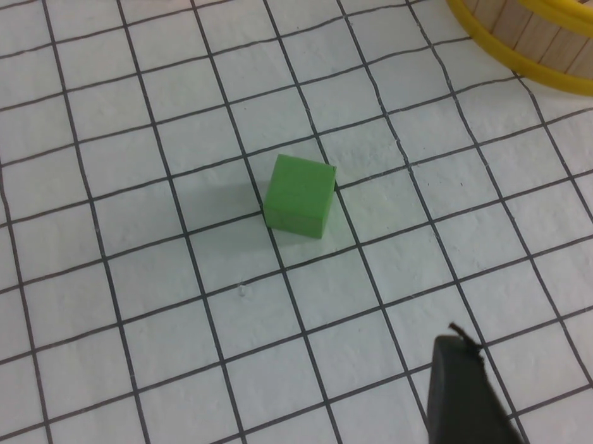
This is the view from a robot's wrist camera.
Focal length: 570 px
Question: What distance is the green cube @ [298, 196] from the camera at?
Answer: 31.6 centimetres

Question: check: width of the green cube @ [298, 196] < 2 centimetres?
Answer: no

